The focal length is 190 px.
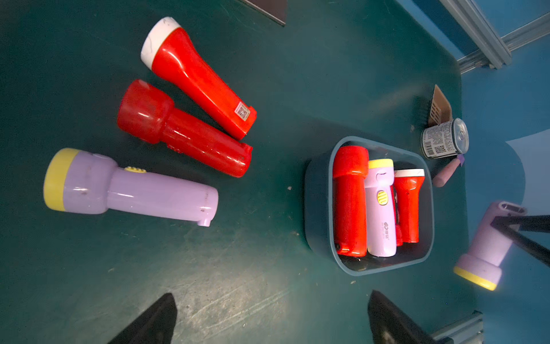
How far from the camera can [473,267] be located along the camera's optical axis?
285mm

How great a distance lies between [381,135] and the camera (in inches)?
15.02

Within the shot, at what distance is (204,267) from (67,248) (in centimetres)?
11.6

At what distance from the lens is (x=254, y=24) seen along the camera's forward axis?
0.851ft

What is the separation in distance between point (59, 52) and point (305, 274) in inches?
13.54

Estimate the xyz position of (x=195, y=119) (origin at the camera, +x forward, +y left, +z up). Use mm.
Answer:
(184, 74, 55)

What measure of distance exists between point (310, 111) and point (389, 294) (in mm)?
348

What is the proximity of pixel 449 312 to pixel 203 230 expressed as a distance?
619mm

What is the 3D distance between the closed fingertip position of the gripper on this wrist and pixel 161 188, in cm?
12.7

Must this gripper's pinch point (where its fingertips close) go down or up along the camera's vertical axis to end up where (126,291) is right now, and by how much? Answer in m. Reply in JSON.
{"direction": "down", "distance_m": 0.044}

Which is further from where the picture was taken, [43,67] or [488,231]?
[488,231]

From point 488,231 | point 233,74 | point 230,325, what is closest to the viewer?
point 230,325

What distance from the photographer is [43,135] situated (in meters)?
0.159

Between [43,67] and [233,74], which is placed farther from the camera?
[233,74]

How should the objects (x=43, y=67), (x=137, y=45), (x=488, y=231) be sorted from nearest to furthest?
(x=43, y=67), (x=137, y=45), (x=488, y=231)

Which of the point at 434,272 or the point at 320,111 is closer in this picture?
the point at 320,111

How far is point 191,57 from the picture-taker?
0.592 feet

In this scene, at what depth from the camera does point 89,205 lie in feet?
0.470

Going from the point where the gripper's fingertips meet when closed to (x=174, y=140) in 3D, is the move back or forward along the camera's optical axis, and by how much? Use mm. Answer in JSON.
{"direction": "forward", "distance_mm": 83}

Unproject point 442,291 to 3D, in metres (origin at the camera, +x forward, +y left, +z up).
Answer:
(0.456, -0.407, -0.245)

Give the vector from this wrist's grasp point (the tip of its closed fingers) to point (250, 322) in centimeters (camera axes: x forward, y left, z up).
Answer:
(13.6, 2.6, -10.8)

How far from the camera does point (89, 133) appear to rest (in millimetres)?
173

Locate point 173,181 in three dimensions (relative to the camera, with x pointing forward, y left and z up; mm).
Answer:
(174, 89, 0)

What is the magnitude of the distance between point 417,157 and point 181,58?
362 millimetres

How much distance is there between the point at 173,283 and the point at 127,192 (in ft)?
0.323

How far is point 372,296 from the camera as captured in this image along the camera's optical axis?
0.288ft

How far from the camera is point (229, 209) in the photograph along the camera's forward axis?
0.227 metres
